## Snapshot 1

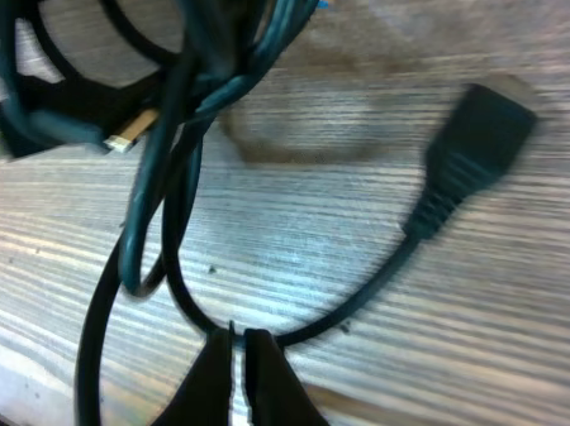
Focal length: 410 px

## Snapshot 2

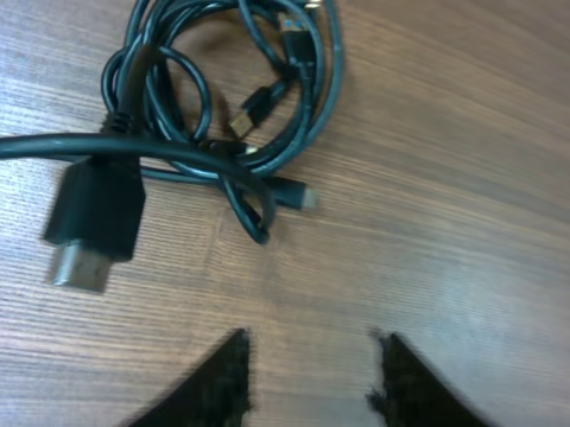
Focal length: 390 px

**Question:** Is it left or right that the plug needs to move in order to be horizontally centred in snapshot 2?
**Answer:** Right.

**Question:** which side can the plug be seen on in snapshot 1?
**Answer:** Right.

